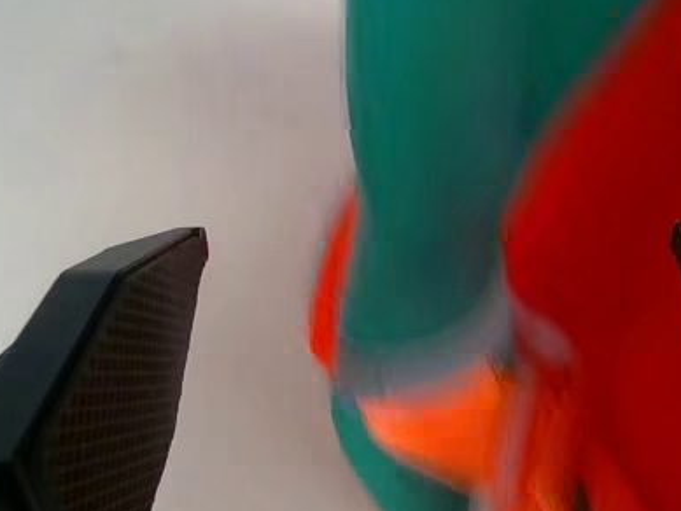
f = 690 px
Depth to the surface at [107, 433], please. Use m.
I'd say 0.072 m.
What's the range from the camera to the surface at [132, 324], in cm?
7.6 cm or so.
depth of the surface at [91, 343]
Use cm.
6.8 cm from the camera.
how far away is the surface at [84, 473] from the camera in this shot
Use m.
Around 0.068 m.
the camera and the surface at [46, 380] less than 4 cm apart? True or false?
false
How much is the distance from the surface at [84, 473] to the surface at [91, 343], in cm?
It's about 1.2 cm.
